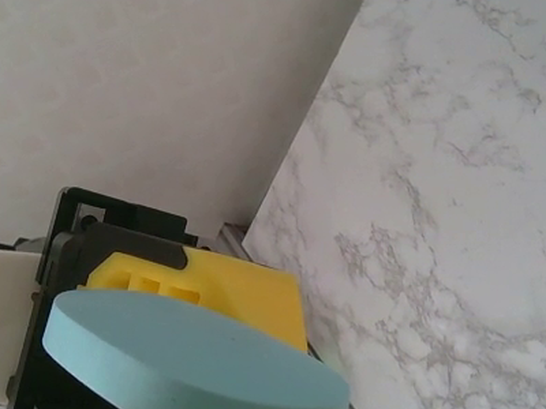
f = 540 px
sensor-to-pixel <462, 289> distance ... 46 cm
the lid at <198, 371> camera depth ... 8 cm
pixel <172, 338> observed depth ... 9 cm
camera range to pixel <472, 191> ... 48 cm
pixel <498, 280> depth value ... 44 cm
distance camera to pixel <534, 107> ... 45 cm
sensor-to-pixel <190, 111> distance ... 70 cm
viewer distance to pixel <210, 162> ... 75 cm
